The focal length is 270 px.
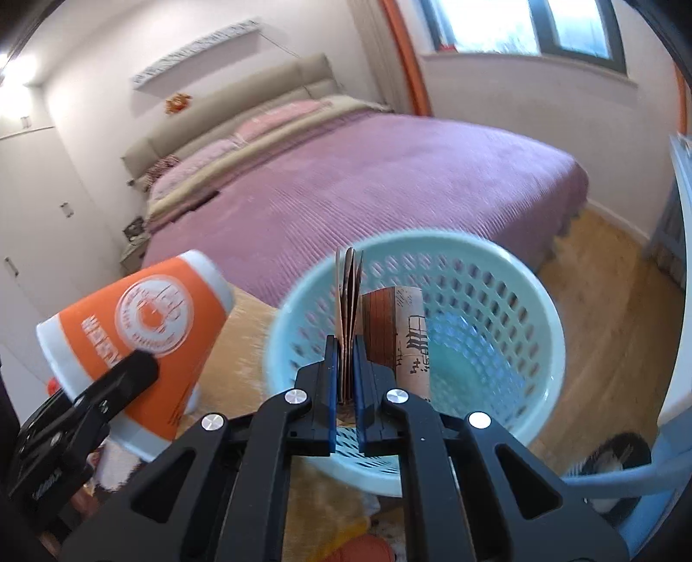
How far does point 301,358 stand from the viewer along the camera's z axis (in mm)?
264

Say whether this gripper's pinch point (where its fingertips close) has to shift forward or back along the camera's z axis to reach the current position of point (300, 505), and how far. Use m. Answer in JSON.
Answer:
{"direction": "forward", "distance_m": 0.021}

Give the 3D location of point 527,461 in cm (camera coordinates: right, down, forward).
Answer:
(4.6, 4.5, 4.3)

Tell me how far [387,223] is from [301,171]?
0.653 metres

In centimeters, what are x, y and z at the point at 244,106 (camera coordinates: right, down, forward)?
(-79.9, -138.4, 167.3)

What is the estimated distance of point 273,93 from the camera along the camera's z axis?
1.720 metres

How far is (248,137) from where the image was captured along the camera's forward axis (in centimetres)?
142.4

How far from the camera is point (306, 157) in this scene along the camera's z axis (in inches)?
48.62

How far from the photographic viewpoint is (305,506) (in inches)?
6.06

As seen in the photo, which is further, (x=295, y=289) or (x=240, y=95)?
(x=240, y=95)

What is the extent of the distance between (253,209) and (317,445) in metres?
1.005

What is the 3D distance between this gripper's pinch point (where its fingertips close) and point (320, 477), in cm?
14.6

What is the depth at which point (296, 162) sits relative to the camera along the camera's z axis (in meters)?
1.216

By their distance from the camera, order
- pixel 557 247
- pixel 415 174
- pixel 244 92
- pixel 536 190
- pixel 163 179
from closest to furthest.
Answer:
pixel 536 190 < pixel 415 174 < pixel 557 247 < pixel 163 179 < pixel 244 92

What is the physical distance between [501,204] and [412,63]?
1.890 meters

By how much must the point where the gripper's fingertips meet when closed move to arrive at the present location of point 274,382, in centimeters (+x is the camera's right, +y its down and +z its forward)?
(-6.1, 4.9, 7.8)

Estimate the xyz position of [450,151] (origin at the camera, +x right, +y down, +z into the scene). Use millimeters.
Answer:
(383, -478, 840)

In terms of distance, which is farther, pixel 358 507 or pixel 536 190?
pixel 536 190

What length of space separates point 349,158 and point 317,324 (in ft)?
3.052

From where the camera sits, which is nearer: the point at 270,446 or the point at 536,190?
the point at 270,446

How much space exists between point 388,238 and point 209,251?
74.6 cm

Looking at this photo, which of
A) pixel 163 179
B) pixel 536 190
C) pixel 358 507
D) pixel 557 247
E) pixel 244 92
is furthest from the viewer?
pixel 244 92

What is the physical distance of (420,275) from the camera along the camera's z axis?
1.076 ft

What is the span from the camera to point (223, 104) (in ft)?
5.211

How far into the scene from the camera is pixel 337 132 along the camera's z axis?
1.437 metres

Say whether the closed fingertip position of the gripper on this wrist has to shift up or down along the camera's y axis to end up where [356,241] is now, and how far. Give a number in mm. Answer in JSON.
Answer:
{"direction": "up", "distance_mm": 130}

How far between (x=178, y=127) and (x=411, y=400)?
90.28 inches
